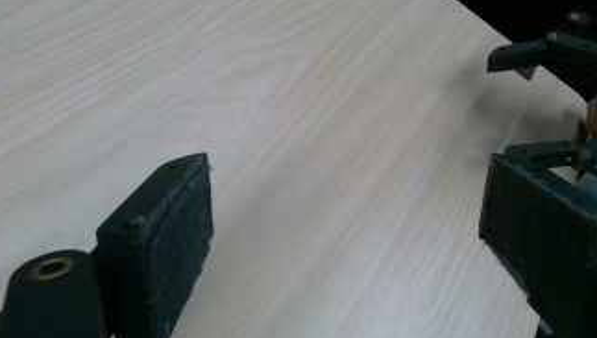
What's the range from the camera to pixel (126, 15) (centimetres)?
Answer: Somewhere near 26.6 cm.
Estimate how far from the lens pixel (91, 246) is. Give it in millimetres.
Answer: Looks like 194 mm.
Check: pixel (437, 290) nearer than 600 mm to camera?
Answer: yes
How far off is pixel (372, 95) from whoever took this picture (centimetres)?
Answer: 30.4 cm from the camera.
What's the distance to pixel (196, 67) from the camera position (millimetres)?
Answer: Roughly 264 mm.
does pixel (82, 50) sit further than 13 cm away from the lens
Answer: yes
